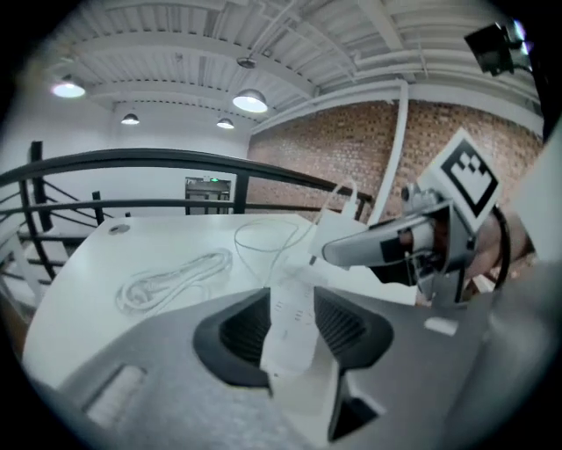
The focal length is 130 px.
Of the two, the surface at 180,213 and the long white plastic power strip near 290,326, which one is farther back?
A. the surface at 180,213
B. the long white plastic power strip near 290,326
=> A
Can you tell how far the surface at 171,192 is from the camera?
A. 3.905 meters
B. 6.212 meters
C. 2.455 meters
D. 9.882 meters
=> A
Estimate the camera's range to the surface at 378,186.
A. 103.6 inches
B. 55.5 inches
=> B
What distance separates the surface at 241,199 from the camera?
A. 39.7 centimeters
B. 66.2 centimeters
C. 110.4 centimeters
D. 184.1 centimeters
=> B
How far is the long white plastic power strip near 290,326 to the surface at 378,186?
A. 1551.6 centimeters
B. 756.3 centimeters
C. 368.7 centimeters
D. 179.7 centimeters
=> D
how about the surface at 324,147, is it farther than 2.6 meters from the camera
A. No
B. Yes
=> A
